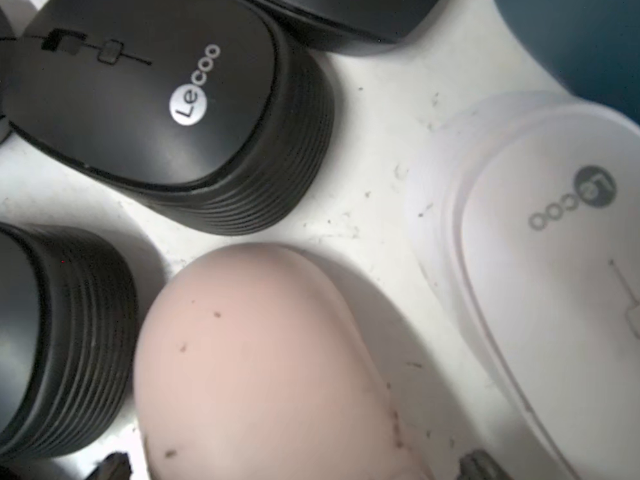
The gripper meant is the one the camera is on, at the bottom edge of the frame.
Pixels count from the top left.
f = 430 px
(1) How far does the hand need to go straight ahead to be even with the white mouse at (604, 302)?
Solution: About 13 mm
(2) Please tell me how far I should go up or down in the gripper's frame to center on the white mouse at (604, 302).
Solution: Up 34 mm
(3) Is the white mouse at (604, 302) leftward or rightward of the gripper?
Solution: Right
